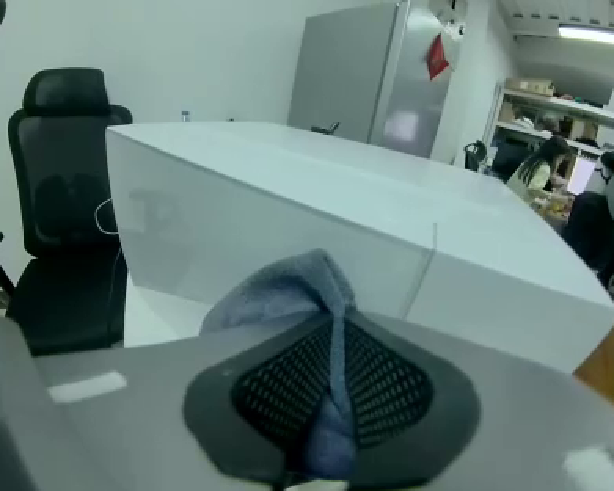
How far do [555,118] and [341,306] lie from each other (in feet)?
12.903

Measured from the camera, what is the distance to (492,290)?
0.251 ft

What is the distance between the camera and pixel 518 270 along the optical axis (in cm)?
7.3

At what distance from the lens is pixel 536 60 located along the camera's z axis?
155.5 centimetres

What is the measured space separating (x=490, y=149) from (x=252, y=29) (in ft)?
9.015

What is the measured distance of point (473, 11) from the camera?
0.947 meters

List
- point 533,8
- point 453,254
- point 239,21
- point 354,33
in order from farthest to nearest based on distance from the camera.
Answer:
point 533,8 → point 239,21 → point 354,33 → point 453,254

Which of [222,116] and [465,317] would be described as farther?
[222,116]

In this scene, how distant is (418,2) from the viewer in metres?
0.459

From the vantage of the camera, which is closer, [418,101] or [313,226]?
[313,226]

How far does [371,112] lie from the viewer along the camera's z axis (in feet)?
2.276

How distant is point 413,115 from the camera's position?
748mm

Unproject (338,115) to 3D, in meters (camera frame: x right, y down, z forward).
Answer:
(0.111, -0.495, 0.807)

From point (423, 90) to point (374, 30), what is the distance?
11.71 inches

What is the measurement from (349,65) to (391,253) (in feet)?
2.959

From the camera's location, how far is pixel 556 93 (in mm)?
1412

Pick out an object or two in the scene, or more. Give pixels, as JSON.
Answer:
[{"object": "cloth", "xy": [300, 300]}]

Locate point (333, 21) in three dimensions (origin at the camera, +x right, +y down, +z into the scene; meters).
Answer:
(0.077, -0.886, 0.680)
